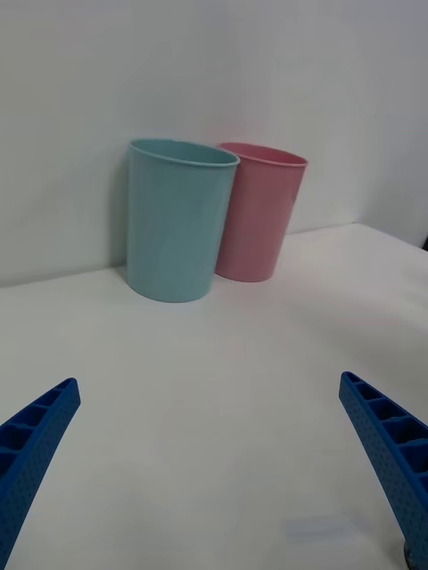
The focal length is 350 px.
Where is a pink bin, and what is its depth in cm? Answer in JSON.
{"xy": [259, 214], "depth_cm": 60.1}
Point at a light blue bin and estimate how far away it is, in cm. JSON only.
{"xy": [180, 223], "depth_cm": 50.1}
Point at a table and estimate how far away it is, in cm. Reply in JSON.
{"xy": [232, 391], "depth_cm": 42.7}
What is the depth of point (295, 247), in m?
0.86
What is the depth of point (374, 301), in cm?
68.4
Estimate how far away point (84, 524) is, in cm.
27.9
